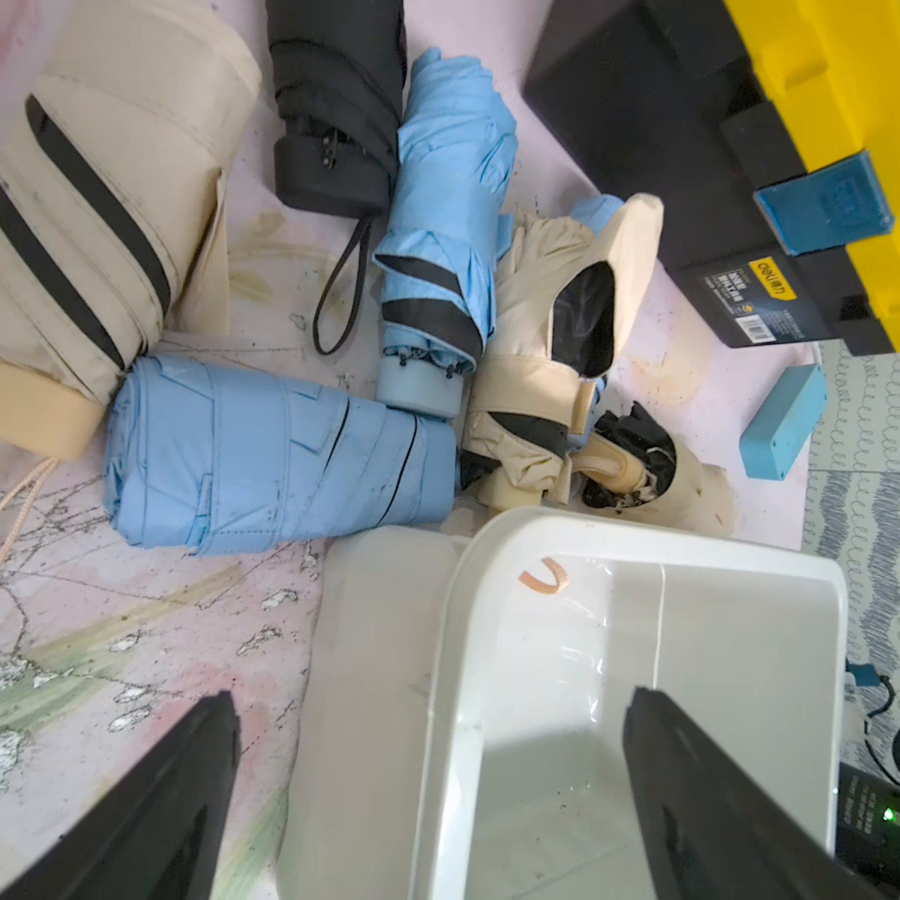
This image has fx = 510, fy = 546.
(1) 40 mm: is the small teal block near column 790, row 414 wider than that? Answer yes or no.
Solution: yes
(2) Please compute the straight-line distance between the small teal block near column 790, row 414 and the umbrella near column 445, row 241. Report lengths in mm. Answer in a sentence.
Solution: Between the small teal block near column 790, row 414 and the umbrella near column 445, row 241, the distance is 474 mm.
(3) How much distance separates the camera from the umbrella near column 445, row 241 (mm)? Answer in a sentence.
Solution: The depth of the umbrella near column 445, row 241 is 249 mm.
